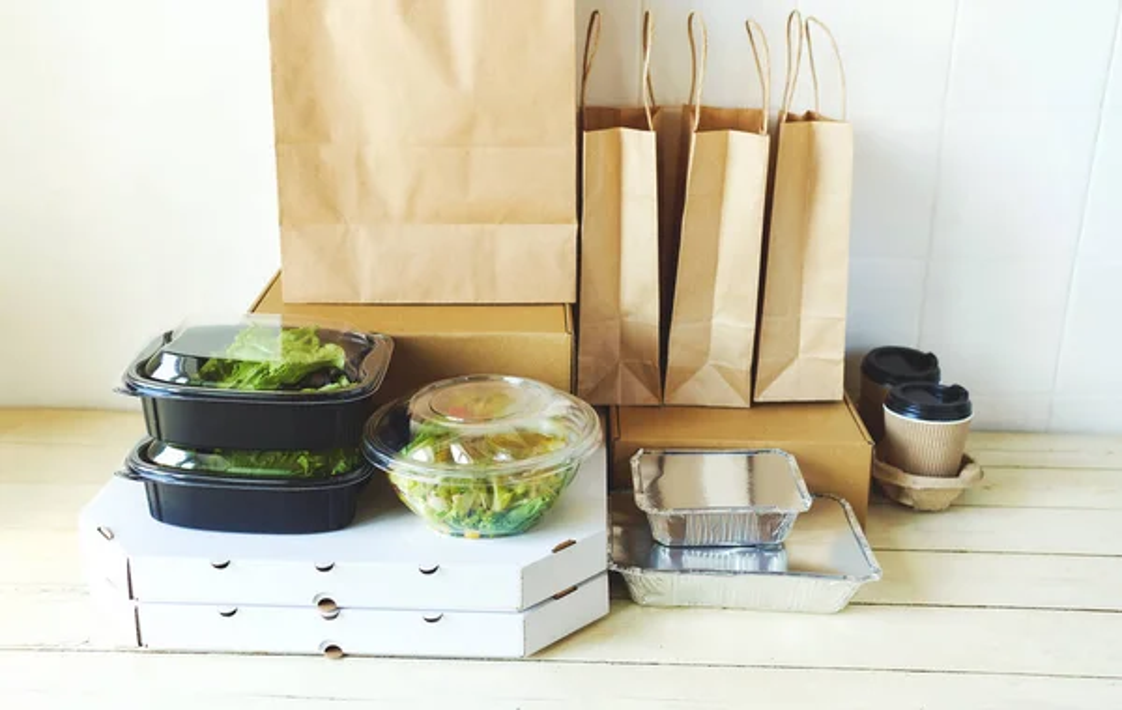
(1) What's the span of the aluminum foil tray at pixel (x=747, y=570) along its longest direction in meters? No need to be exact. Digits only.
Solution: 0.2
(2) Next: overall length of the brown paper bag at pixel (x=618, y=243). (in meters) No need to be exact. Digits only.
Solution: 0.3
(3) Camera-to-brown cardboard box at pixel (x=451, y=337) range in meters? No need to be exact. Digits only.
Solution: 1.5
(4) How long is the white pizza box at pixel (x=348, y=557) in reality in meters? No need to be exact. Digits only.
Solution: 0.4
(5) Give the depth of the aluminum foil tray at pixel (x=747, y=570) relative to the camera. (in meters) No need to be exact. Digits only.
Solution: 1.4
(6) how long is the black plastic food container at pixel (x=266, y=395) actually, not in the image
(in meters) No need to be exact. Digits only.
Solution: 0.2
